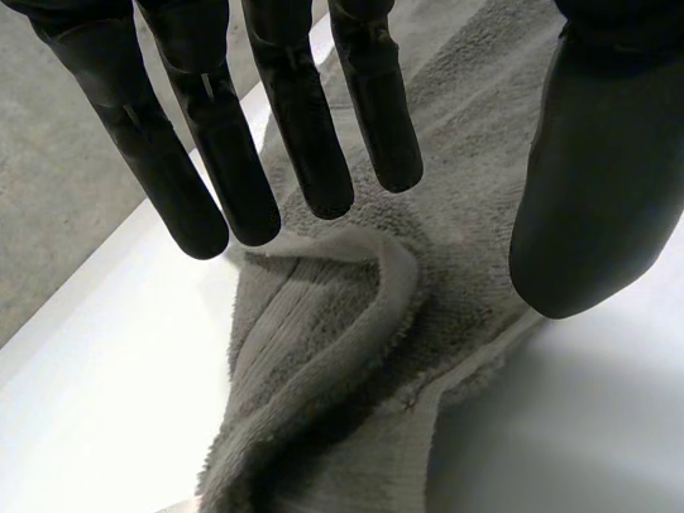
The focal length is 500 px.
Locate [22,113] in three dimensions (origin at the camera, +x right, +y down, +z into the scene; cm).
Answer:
(-38.3, -17.2, 60.2)

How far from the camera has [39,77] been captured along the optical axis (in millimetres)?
609

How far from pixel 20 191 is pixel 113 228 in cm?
11.2

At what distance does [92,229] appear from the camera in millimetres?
659

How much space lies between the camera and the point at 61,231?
2.089 ft

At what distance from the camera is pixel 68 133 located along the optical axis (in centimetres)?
63.4

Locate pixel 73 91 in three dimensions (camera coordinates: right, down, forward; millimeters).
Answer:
(-337, -208, 632)

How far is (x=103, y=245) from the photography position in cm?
64.4

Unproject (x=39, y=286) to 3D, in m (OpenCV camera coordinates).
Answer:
(-0.381, 0.038, 0.627)

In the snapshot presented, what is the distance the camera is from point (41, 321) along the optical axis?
1.873 ft

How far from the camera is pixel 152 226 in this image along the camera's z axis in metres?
0.56

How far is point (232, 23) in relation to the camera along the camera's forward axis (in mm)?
744

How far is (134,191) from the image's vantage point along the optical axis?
686 millimetres
